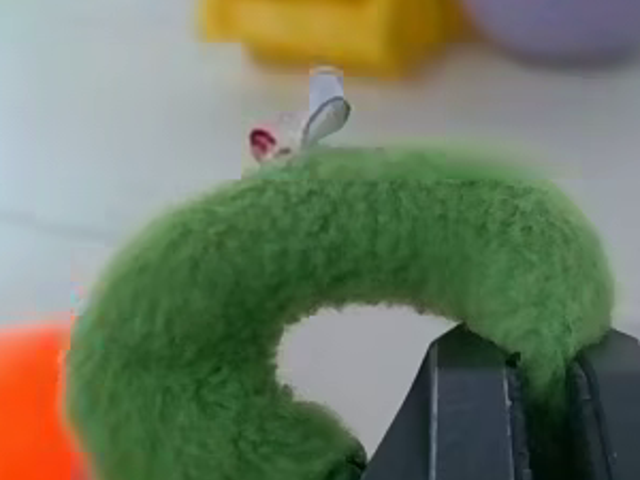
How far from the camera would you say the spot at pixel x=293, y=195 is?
~0.088 meters
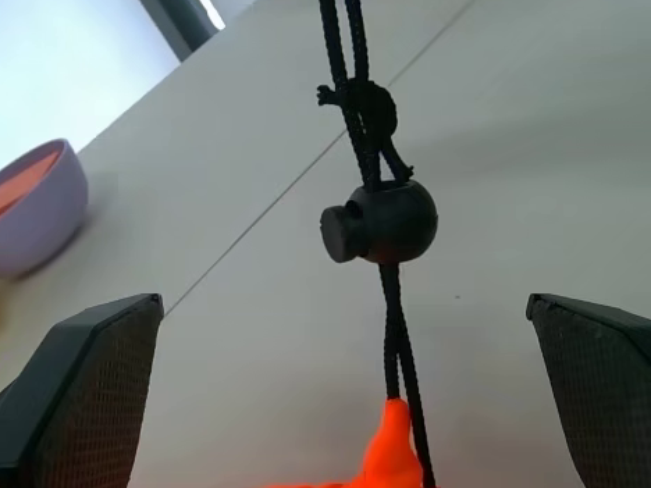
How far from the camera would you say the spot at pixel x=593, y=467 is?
~0.083 meters
